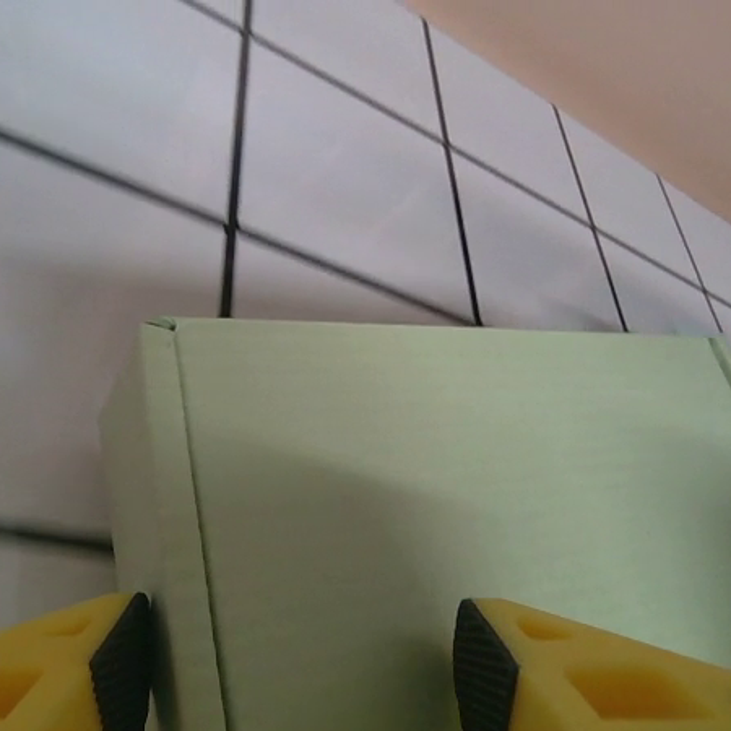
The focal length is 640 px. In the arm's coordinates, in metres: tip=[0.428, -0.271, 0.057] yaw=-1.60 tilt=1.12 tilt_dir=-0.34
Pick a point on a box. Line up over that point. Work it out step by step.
Box: at (324, 483)
Spot straight below the gripper: (307, 627)
Error right in the image ≈ -0.001 m
Error up in the image ≈ 0.021 m
Image right, in the arm's axes = (cos(yaw), sin(yaw)) = (cos(-1.60), sin(-1.60)) = (-0.029, -1.000)
Image up, in the arm's axes = (-sin(yaw), cos(yaw)) = (1.000, -0.029)
Move = error right × image right + error up × image up = -0.001 × (-0.029, -1.000) + 0.021 × (1.000, -0.029) = (0.021, 0.000) m
Target = tip + move = (0.428, -0.271) + (0.021, 0.000) = (0.449, -0.271) m
Length of the move = √(0.021² + 0.000²) = 0.021 m
Lined up to begin with (within 0.02 m)? 0.021 ≥ 0.02, so no
